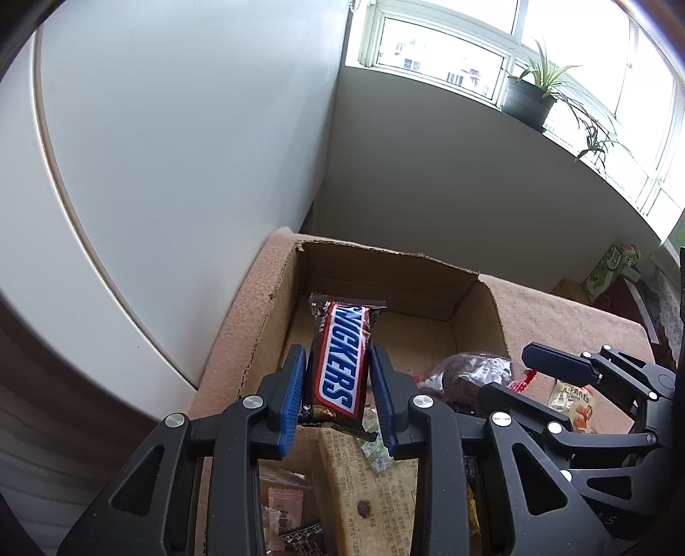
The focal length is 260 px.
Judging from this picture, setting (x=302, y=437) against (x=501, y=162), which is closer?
(x=302, y=437)

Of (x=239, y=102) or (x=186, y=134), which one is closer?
(x=186, y=134)

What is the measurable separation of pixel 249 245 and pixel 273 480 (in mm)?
217

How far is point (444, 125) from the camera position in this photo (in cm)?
51.0

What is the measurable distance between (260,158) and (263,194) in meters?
0.045

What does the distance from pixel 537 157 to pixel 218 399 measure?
82.4 centimetres

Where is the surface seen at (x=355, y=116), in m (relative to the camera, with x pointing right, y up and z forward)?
(0.043, 0.398, 0.535)

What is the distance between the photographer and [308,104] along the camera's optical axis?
33.1 centimetres

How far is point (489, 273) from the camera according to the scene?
0.801 metres

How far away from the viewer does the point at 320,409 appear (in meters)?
0.090

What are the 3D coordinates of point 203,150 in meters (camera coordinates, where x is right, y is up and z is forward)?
(-0.083, 0.083, 0.134)

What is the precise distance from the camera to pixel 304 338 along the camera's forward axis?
209mm

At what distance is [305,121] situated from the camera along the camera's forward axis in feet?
1.134

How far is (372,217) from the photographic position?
2.400ft

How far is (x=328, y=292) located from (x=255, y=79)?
0.655ft

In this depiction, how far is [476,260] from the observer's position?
0.775 m

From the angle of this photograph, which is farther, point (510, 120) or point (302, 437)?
point (510, 120)

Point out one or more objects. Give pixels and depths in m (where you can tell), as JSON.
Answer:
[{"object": "open cardboard box", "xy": [274, 312], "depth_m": 0.164}, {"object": "beige snack packet", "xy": [574, 402]}, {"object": "potted plant", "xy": [531, 94]}]
